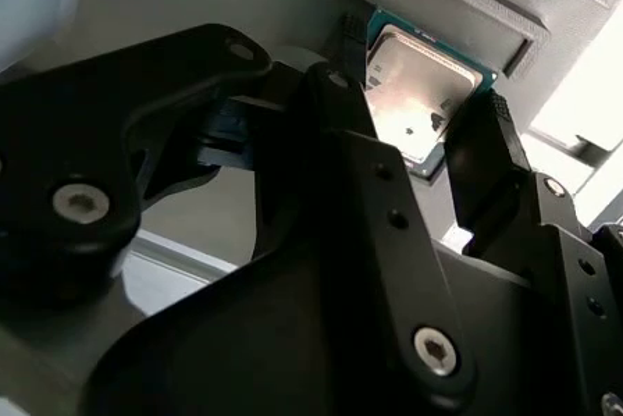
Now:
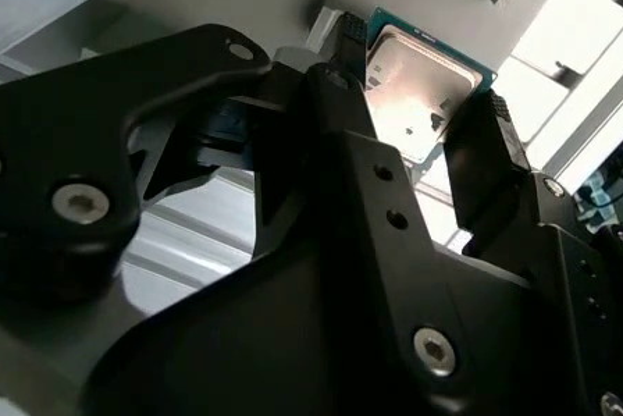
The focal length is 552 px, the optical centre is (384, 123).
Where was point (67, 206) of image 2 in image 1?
on the gripper
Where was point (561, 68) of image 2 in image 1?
[581, 141]
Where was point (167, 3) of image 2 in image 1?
hidden
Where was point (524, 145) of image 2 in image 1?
hidden
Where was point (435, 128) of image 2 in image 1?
moved
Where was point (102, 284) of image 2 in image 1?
on the gripper
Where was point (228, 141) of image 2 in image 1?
on the gripper
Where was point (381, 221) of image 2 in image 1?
on the gripper
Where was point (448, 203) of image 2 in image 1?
hidden
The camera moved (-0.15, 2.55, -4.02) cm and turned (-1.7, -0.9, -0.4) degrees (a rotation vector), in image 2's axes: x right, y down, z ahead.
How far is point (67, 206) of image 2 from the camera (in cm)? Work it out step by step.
Match in image 1: it moves with the camera, so can't triangulate
Depth by eye: about 6.4 cm
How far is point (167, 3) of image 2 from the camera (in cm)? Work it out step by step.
Match in image 1: hidden, so can't triangulate
Depth by eye: about 21.3 cm
